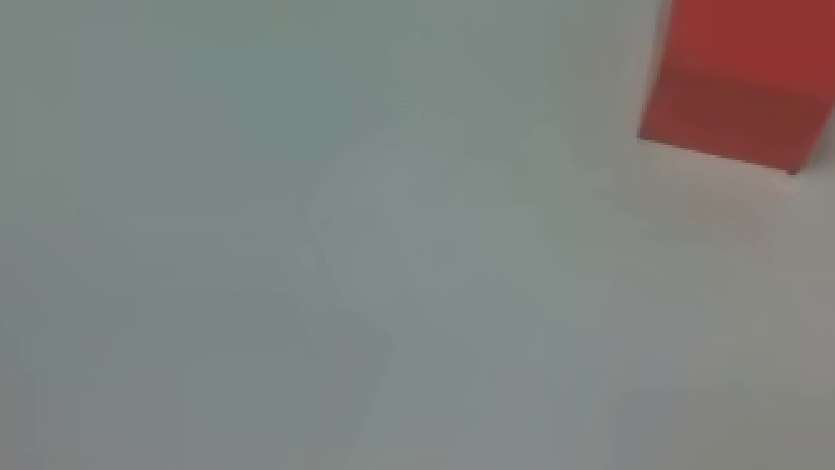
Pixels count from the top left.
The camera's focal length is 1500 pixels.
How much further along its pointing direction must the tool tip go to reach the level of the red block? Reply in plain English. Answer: The forward distance from the fingertips along the gripper's pointing direction to the red block is 22cm.
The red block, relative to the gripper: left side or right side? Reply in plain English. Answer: With the gripper as reference, the red block sits to the right.
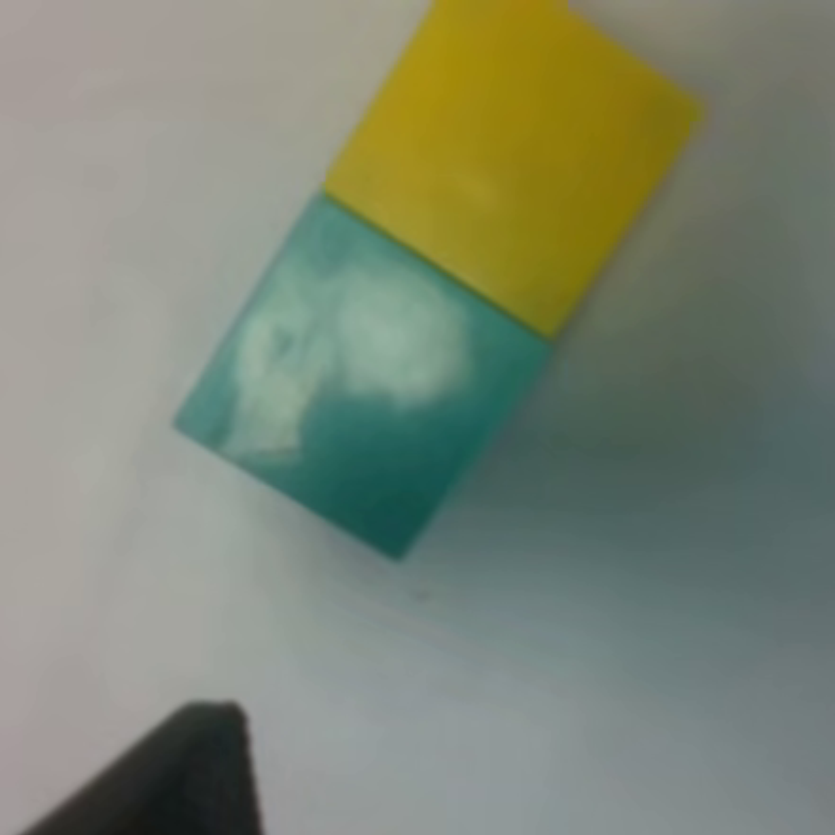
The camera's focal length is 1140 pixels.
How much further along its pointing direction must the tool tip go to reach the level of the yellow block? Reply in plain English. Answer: The forward distance from the fingertips along the gripper's pointing direction to the yellow block is 9cm.
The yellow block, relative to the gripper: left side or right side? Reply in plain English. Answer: With the gripper as reference, the yellow block sits to the left.
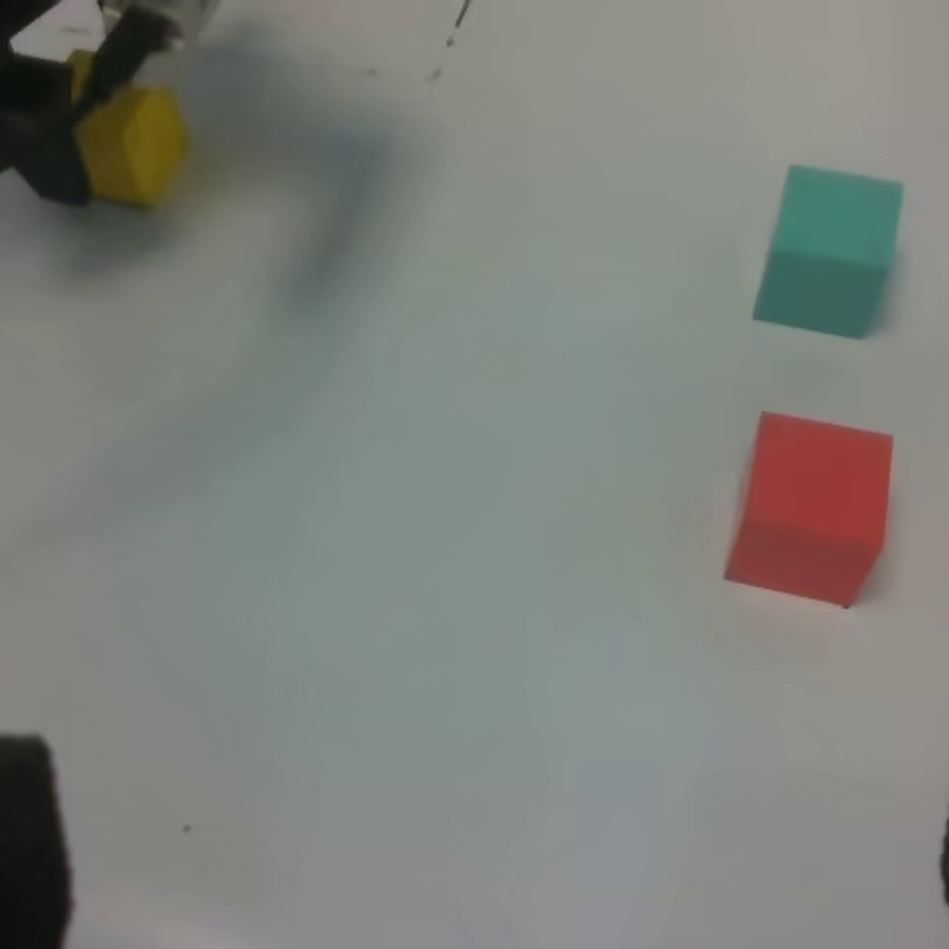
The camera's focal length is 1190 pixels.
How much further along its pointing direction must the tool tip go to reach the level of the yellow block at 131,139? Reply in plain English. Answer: The forward distance from the fingertips along the gripper's pointing direction to the yellow block at 131,139 is 37cm.
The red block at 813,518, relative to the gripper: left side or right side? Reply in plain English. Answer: With the gripper as reference, the red block at 813,518 sits to the right.
